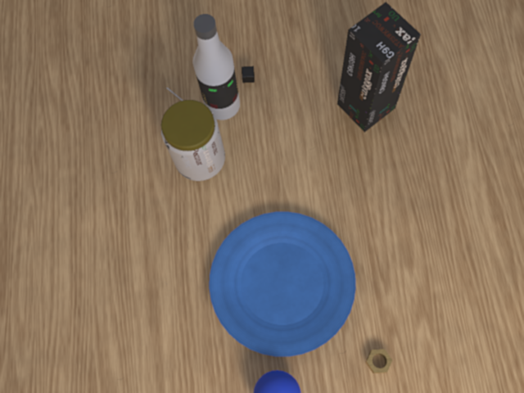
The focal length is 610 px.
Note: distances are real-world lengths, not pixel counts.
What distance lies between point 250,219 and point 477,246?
1.155ft

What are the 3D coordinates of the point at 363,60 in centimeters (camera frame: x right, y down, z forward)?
(14.2, -18.9, 85.2)

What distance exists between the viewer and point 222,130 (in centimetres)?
102.7

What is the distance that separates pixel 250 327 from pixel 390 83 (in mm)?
417

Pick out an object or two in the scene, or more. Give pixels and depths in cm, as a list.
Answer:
- nut (386, 359): 87.7 cm
- plate (282, 284): 93.2 cm

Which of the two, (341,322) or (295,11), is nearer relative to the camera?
(341,322)

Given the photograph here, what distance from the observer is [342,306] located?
90.7 centimetres

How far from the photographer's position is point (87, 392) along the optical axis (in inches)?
35.31

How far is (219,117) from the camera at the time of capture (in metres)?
1.026

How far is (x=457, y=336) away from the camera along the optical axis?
899mm

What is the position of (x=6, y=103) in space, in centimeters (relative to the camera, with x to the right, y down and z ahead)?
(-44.3, -16.1, 106.3)

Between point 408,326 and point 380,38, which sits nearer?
point 380,38

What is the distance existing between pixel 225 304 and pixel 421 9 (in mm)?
624

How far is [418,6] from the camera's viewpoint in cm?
109.1

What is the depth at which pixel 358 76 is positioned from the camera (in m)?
0.898

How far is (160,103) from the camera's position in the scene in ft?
3.443

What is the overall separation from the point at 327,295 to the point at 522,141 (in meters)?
0.412
